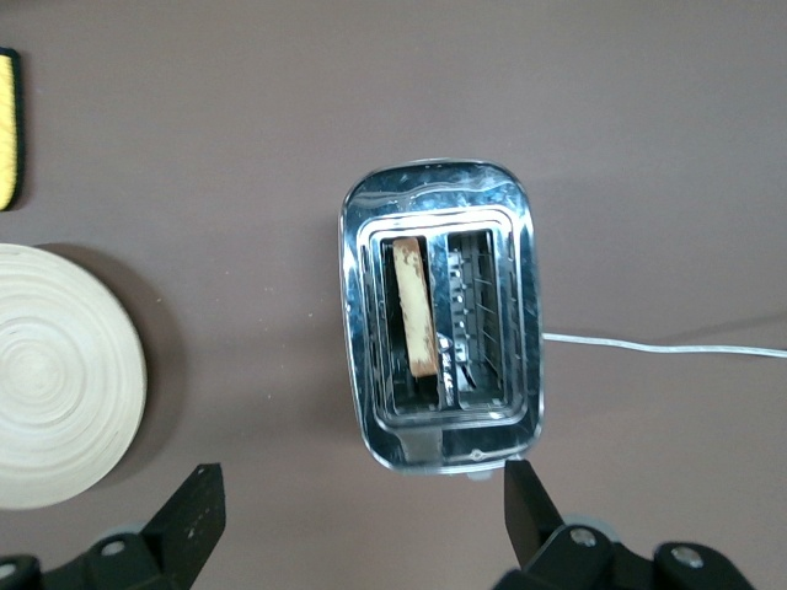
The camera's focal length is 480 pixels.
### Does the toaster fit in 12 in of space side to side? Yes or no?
yes

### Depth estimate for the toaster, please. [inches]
14.7 in

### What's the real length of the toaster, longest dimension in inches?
9.8 in

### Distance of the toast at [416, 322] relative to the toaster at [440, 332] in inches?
0.9 in

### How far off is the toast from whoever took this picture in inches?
14.4 in

